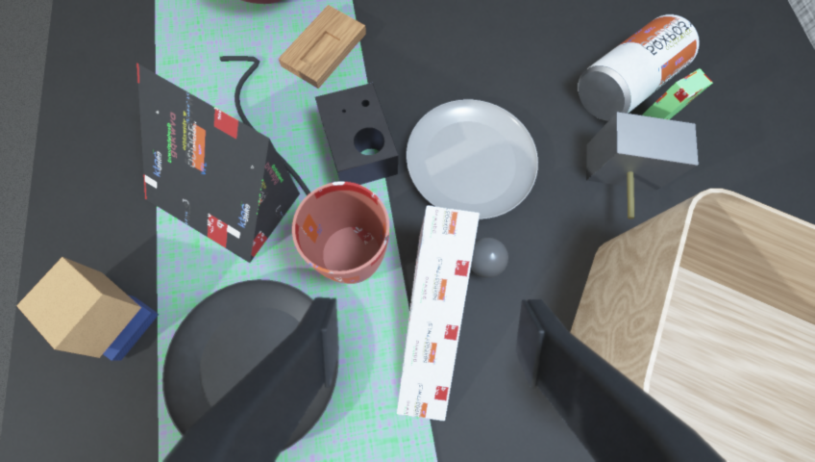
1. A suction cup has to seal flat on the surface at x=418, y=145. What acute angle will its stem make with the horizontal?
approximately 66 deg
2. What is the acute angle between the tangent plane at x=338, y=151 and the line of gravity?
approximately 89 deg
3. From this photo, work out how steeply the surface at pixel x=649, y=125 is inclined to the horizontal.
approximately 0 deg
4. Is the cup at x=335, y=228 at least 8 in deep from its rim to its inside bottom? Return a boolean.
false
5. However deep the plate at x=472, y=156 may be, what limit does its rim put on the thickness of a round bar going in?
approximately 6 in
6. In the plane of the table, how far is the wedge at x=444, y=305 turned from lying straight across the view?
approximately 82 deg
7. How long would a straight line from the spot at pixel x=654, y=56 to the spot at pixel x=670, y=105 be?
approximately 2 in
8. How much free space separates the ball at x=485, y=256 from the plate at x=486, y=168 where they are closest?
approximately 1 in
